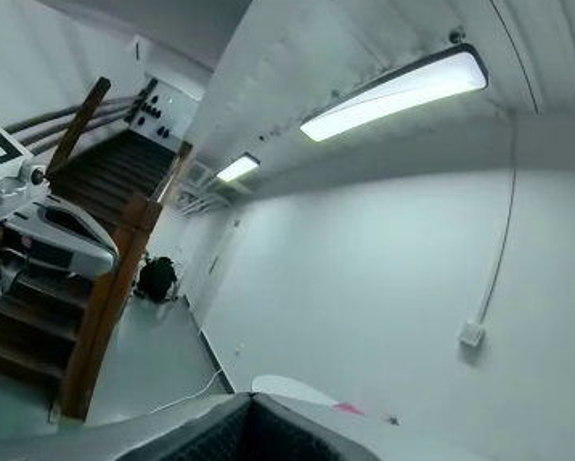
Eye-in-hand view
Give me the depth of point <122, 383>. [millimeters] about 1266 millimeters
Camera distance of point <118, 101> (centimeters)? about 288.3 centimeters
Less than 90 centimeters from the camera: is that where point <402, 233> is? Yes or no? no
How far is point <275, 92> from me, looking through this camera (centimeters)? about 189.8 centimeters
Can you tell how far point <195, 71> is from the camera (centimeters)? about 447.2 centimeters
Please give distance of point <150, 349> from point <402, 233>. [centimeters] about 233.9 centimeters
